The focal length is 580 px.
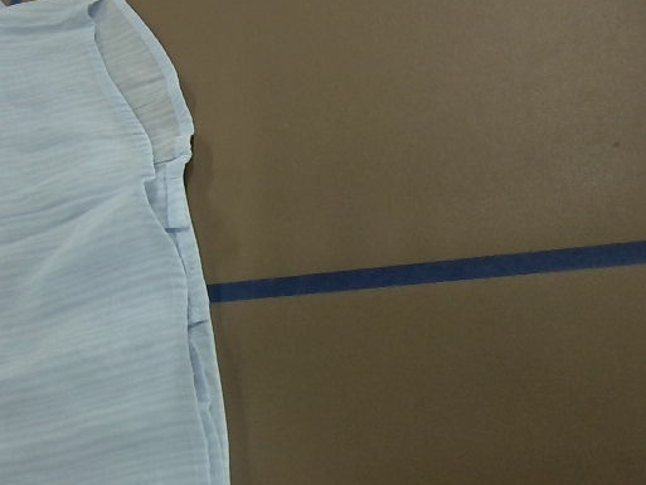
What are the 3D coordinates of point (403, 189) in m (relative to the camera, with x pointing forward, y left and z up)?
(0.284, -0.040, 0.026)

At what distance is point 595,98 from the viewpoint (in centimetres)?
27.2

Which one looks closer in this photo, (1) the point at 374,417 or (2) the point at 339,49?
(1) the point at 374,417

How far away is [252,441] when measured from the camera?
0.265 meters

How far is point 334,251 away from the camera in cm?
28.4

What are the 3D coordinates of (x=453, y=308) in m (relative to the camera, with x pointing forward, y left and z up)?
(0.259, -0.058, -0.029)

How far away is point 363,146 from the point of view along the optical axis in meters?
0.299

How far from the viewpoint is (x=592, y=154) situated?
0.865 ft

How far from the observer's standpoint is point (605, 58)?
0.277 m

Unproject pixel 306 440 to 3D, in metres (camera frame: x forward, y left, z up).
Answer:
(0.259, 0.007, -0.087)

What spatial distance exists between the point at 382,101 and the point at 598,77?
0.105 m

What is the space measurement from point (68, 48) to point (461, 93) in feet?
0.855

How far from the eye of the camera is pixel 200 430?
10.60 inches

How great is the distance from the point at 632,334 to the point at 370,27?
20.5 cm

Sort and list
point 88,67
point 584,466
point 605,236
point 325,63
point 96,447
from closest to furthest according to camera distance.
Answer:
point 584,466, point 605,236, point 96,447, point 325,63, point 88,67

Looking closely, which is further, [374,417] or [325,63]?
[325,63]

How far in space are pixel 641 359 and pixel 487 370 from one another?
6.0 cm

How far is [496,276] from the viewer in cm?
25.8

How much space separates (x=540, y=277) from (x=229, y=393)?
0.151 meters

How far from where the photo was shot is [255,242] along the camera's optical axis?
0.978ft

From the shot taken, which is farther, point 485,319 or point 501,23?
point 501,23

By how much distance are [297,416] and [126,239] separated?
135mm

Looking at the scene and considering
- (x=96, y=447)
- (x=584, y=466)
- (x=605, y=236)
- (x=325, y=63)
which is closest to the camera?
(x=584, y=466)
